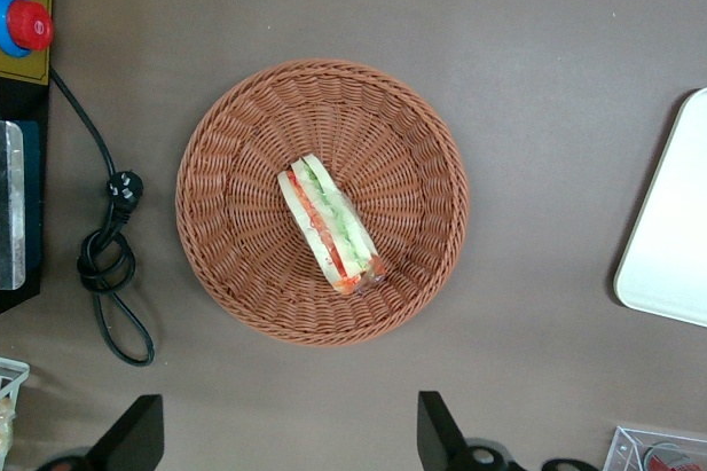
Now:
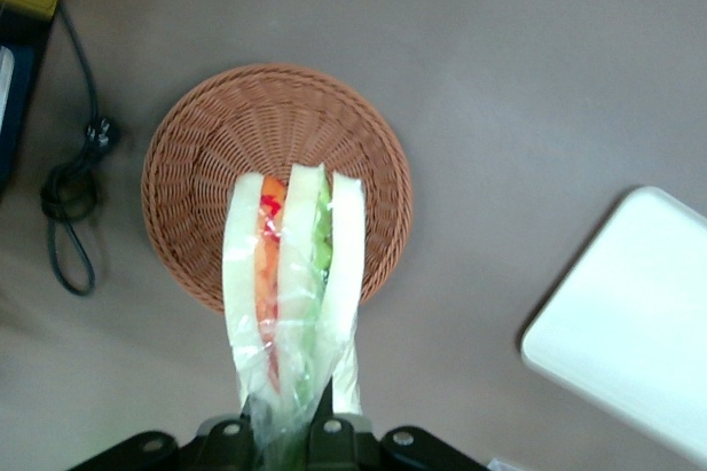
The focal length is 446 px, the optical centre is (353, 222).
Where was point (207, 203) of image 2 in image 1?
[249, 231]
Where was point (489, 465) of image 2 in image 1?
[615, 437]
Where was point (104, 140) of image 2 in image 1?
[129, 195]
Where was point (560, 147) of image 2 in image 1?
[597, 70]
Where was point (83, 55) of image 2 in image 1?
[85, 116]
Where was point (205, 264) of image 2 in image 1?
[263, 294]
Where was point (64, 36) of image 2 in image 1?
[62, 99]
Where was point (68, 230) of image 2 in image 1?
[114, 300]
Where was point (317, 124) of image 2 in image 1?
[341, 117]
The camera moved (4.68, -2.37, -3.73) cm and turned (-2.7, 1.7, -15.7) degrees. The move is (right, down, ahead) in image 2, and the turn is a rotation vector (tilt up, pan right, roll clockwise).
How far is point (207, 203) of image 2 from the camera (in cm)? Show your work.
In image 1: (249, 231)
Lens distortion: small
With the camera's turn undone = (249, 231) rotated by (2.7, -1.7, 15.7) degrees = (239, 180)
Shift in x = 239 - 207 = 32 px
Pixels from centre = 239 - 353 = -114 px
Depth = (focal length * move right - pixels from centre * move ahead) / shift = (446 * 4.68 - (-114) * (-3.73)) / 32 = (2087.28 - 425.22) / 32 = 1662.06 / 32 = 51.9 cm
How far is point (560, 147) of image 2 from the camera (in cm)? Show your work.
In image 1: (597, 70)
Lens distortion: small
With the camera's turn undone = (597, 70) rotated by (2.7, -1.7, 15.7) degrees = (618, 119)
Shift in x = 618 - 560 = 58 px
Pixels from centre = 618 - 353 = 265 px
Depth = (focal length * move right - pixels from centre * move ahead) / shift = (446 * 4.68 - 265 * (-3.73)) / 58 = (2087.28 - (-988.45)) / 58 = 3075.73 / 58 = 53.0 cm
